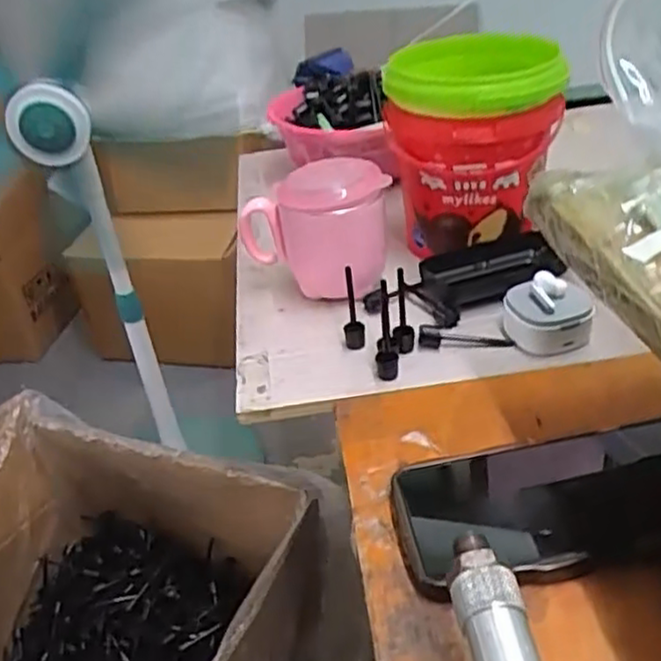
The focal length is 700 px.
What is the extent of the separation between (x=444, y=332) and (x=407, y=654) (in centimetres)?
23.3

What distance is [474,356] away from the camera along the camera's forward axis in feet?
1.57

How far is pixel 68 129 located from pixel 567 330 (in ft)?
2.42

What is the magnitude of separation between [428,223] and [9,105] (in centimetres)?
66.2

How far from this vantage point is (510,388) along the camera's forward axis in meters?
0.43

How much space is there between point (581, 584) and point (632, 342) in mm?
211

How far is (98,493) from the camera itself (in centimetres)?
100.4

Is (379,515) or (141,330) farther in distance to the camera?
(141,330)

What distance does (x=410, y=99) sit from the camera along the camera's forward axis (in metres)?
0.51

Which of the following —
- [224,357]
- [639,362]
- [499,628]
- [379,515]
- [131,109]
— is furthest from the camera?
[224,357]

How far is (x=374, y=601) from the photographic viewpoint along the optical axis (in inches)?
12.91

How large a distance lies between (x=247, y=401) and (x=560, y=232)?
0.23 meters

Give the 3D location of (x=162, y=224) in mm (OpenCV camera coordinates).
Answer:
(-428, -269, 1790)

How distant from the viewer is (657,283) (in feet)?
0.87

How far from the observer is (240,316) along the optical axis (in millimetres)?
555

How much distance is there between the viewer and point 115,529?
1036mm

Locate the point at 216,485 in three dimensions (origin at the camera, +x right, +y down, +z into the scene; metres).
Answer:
(-0.131, 0.178, 0.808)

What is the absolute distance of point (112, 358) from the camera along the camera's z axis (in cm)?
178.6

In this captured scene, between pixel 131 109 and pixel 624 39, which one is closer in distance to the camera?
pixel 624 39

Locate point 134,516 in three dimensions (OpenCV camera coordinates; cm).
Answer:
(-27.4, 26.1, 98.7)

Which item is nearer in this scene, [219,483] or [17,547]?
[219,483]

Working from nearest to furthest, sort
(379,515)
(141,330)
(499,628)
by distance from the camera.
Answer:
(499,628) → (379,515) → (141,330)

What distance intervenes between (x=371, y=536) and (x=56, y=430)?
660mm
